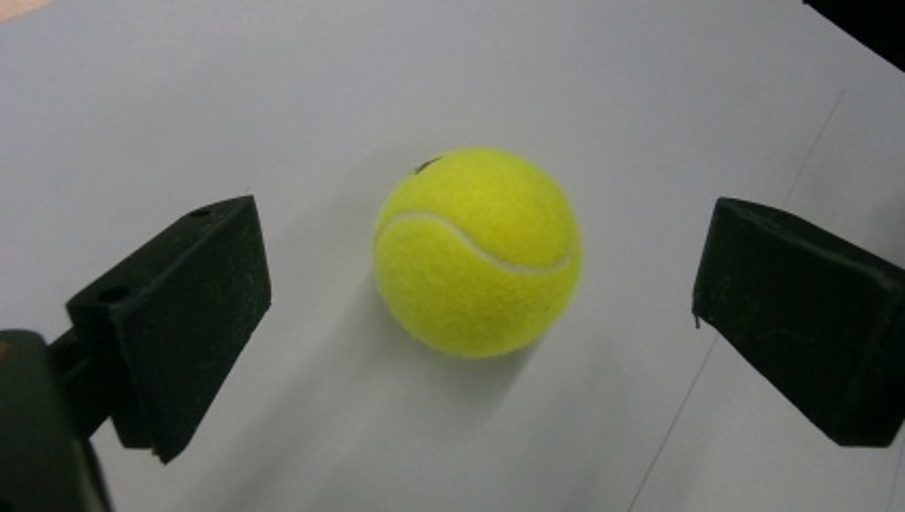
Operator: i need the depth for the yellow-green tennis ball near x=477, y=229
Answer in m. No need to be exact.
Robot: 0.12 m
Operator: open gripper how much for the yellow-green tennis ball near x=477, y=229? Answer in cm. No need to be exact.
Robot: 6 cm
